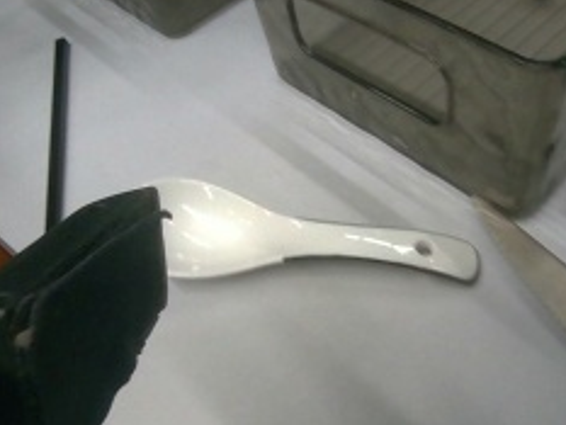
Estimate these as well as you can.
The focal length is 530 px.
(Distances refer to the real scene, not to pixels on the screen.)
Input: Give an estimate of the distance between the spot at [91, 154] and the spot at [132, 71].
Output: Roughly 61 mm.
Input: Give an estimate of the distance between the spot at [295, 363] and the spot at [134, 127].
Output: Roughly 152 mm.
Input: Give an estimate of the distance between the spot at [59, 217] and the spot at [98, 299].
Output: Roughly 190 mm.
Input: how far away is the spot at [132, 71] from the camera in this shot
Output: Roughly 301 mm.
Input: If I'm looking through this camera, how far away is the spot at [59, 217]?
Output: Roughly 246 mm.
Input: Tell me the distance from the camera to the spot at [295, 363].
Output: Roughly 181 mm.
Input: Where along the depth axis is the spot at [91, 154], counting from the camera?
Output: Roughly 268 mm.
Input: What is the depth value of the spot at [132, 338]?
Output: Roughly 80 mm.
